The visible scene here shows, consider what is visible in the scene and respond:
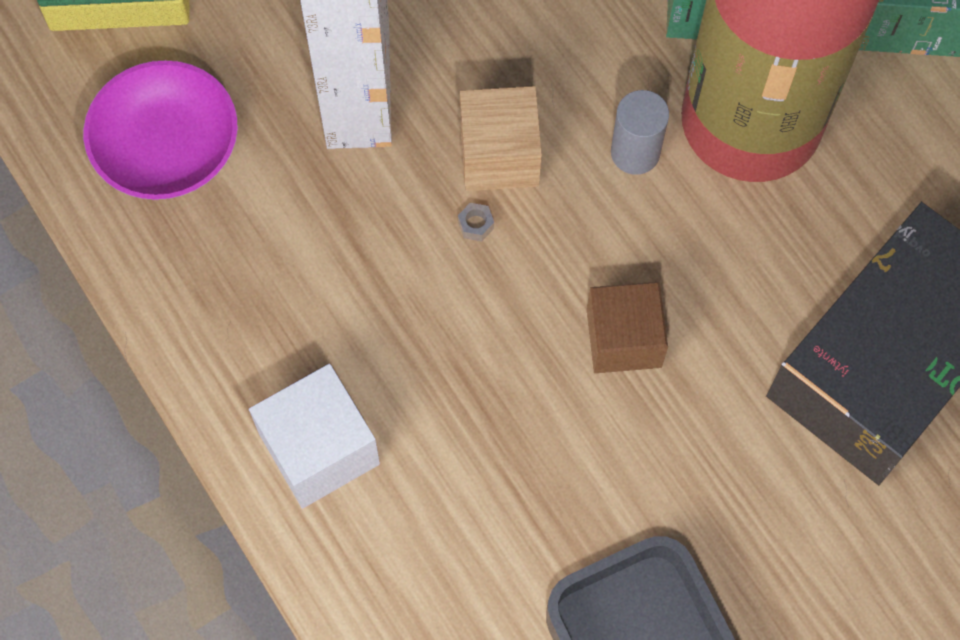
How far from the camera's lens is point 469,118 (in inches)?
41.55

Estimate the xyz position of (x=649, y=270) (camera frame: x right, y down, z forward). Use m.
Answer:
(0.101, -0.029, 1.071)

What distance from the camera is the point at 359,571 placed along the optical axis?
1.008 m

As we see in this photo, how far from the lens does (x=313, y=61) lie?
39.08 inches

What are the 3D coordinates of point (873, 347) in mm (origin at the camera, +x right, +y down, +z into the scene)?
(217, 15, 991)

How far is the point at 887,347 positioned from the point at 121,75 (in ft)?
1.580

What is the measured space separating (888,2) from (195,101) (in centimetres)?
42.2

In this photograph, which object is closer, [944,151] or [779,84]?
[779,84]

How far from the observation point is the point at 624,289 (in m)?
1.024

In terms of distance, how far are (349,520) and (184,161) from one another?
24.5cm

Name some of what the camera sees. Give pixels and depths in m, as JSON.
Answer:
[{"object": "box", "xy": [882, 350], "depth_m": 0.990}, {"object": "block", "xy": [500, 138], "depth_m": 1.051}]

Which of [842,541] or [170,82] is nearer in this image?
[842,541]

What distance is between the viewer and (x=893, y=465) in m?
0.986

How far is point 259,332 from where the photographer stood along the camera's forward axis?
1.057 metres

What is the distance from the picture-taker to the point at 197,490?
1.698 meters

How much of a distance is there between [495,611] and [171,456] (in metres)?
0.771

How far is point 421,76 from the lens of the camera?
111.5 cm

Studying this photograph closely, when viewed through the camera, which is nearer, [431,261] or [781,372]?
[781,372]
